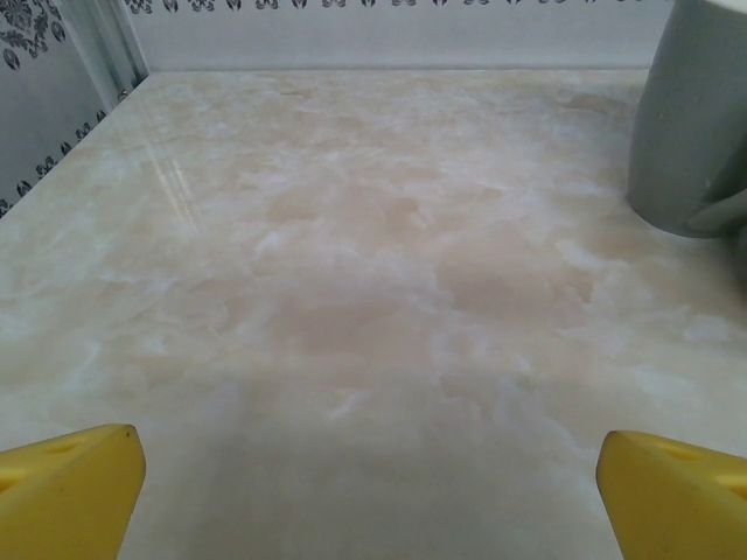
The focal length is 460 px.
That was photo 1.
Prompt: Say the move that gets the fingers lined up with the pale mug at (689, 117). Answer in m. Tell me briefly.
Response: About 0.130 m right and 0.052 m up.

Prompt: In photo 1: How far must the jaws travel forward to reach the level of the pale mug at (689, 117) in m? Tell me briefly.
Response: The pale mug at (689, 117): 0.128 m.

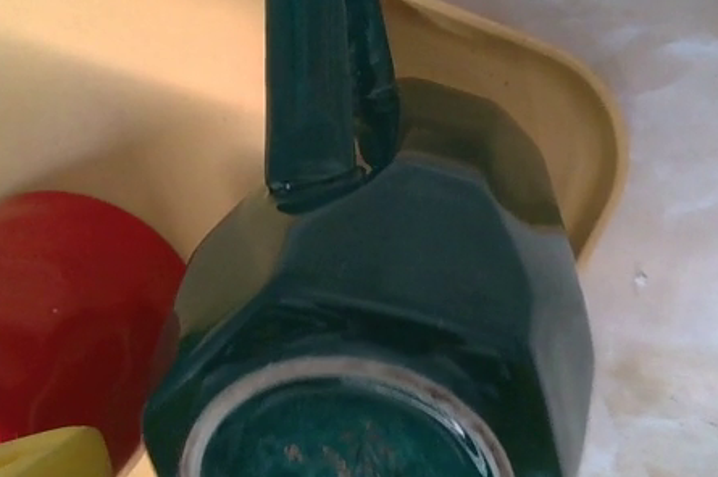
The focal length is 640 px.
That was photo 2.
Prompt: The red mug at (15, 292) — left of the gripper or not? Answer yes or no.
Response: yes

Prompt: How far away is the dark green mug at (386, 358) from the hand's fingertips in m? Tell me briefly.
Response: approx 0.024 m

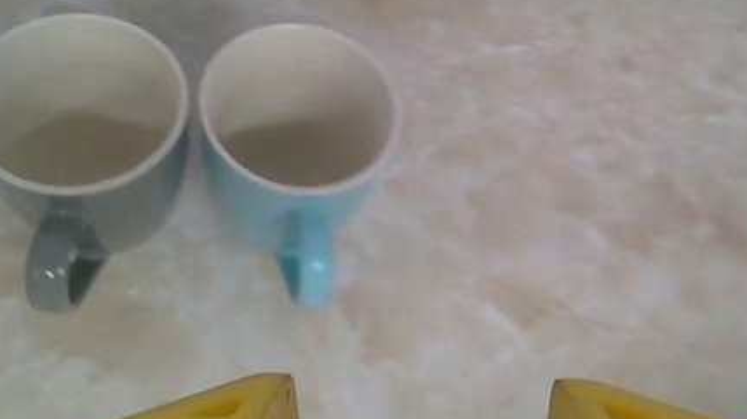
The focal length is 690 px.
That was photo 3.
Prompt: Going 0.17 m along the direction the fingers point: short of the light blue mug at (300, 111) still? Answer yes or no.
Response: yes

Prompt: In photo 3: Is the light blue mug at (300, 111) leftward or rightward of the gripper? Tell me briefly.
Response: The light blue mug at (300, 111)? left.

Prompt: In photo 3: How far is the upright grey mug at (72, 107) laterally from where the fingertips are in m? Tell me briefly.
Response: Should be 0.158 m left.

